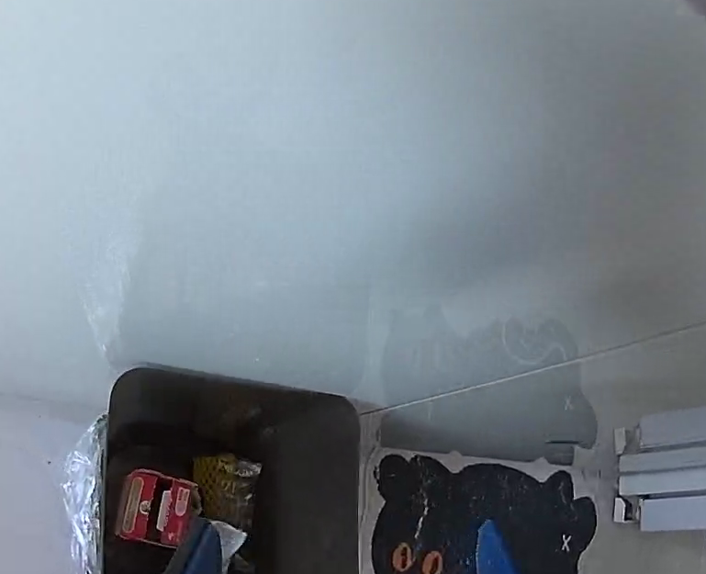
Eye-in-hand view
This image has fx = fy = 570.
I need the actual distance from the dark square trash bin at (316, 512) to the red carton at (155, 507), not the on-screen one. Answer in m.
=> about 0.138 meters
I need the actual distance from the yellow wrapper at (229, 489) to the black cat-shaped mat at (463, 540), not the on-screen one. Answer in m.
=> about 0.504 meters
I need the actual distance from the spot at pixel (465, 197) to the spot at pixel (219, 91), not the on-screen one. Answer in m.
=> about 0.076 meters
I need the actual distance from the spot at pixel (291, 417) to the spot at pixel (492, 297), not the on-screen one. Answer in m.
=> about 0.288 meters
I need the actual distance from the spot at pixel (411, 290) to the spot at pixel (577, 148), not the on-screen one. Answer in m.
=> about 0.111 meters
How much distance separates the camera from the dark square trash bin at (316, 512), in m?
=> about 0.448 meters
